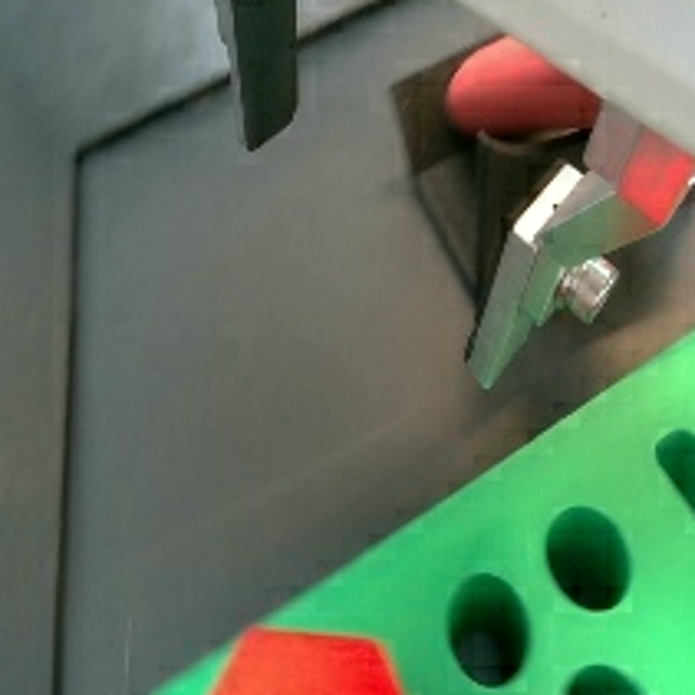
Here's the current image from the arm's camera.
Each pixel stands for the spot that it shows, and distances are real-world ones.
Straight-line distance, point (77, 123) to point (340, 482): 292 millimeters.
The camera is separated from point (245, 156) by 338 millimeters.
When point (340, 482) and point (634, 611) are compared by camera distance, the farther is point (340, 482).
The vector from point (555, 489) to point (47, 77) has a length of 387 millimeters.
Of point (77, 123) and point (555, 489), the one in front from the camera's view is point (555, 489).
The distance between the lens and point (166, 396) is 260 millimeters.
